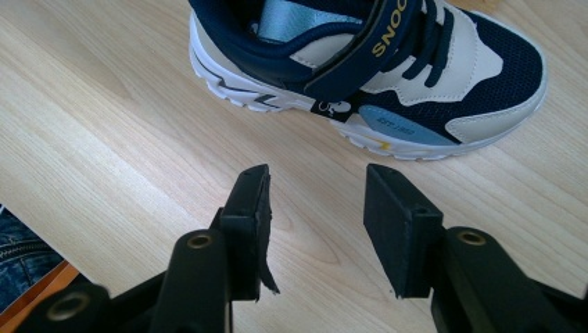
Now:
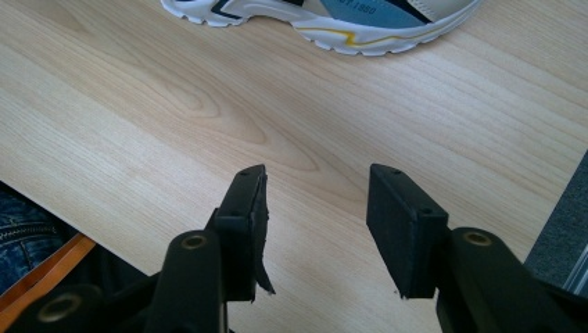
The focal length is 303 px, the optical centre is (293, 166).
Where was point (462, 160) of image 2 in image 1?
hidden
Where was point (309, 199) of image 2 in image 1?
[327, 291]
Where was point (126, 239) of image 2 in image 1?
hidden
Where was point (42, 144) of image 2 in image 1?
[76, 202]
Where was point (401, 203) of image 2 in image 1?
on the gripper
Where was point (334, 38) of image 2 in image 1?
[370, 142]
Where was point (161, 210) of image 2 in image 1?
hidden
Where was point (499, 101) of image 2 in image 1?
[522, 218]
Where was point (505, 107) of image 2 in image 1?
[527, 225]
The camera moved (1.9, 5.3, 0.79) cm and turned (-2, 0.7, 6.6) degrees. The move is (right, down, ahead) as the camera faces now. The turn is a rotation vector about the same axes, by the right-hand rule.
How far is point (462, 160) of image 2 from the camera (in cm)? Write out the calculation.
In image 1: hidden, so can't triangulate
Estimated depth: about 19.6 cm
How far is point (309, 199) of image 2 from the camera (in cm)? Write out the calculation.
In image 1: (327, 291)
Lens distortion: small
With the camera's turn undone = (327, 291) rotated by (2, -0.7, -6.6) degrees = (336, 274)
Disparity in y = 274 - 199 = 75 px
Pixels from centre = 274 - 166 = 108 px
Depth = (focal length * move down - pixels from centre * move ahead) / disparity = (303 * 5.3 - 108 * 0.79) / 75 = (1605.9 - 85.32) / 75 = 1520.58 / 75 = 20.3 cm
